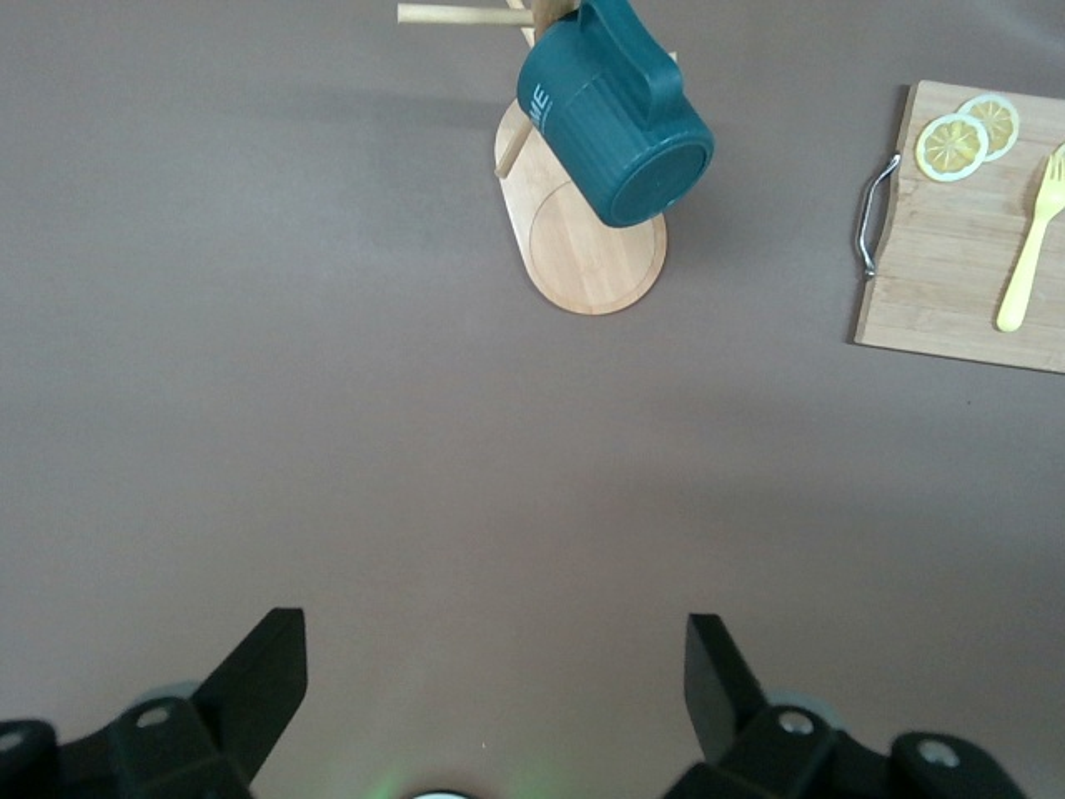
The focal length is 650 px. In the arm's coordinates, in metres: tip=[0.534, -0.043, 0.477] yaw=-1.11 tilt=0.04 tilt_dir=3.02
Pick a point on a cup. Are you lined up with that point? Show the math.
Cup: at (616, 117)
Where the gripper would land: (538, 409)
Error right in the picture ≈ 0.050 m
Error up in the picture ≈ 0.189 m
Picture right, in the arm's axes = (cos(yaw), sin(yaw)) = (cos(-1.11), sin(-1.11)) = (0.445, -0.896)
Picture up, in the arm's axes = (-sin(yaw), cos(yaw)) = (0.896, 0.445)
Move = error right * picture right + error up * picture up = 0.050 * (0.445, -0.896) + 0.189 * (0.896, 0.445) = (0.192, 0.039) m
Target = tip + move = (0.534, -0.043) + (0.192, 0.039) = (0.726, -0.004) m
Length of the move = sqrt(0.192^2 + 0.039^2) = 0.196 m
Lined up (within 0.02 m)? 0.196 >= 0.02, so no
